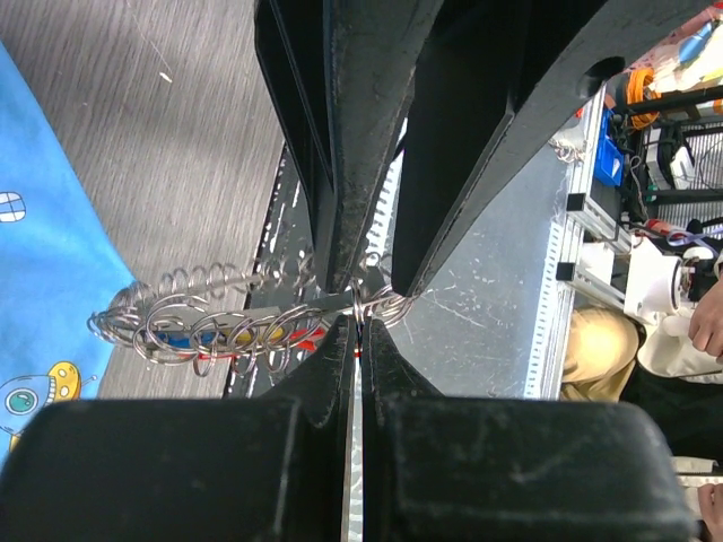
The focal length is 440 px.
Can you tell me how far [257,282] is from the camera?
34.2 centimetres

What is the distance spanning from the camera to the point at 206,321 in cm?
14.6

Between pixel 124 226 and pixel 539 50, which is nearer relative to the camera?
pixel 539 50

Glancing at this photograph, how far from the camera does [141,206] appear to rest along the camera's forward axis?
0.285m

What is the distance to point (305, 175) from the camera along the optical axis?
0.129 metres

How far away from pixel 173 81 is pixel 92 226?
112 millimetres

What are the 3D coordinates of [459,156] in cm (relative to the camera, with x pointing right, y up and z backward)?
(2.4, 2.8, -10.7)

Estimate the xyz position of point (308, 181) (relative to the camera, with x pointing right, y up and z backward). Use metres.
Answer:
(-0.015, 0.027, -0.130)

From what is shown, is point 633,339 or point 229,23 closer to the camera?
point 229,23

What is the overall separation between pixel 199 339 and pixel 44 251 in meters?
0.156

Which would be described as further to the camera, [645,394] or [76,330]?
[645,394]

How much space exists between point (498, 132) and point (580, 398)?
36.78 inches

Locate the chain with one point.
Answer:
(192, 334)

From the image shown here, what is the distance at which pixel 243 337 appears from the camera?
15.0 cm

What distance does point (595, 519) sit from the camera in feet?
0.096

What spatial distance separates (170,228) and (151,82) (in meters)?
0.095

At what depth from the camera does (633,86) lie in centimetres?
305.0

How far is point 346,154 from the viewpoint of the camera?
0.301 ft
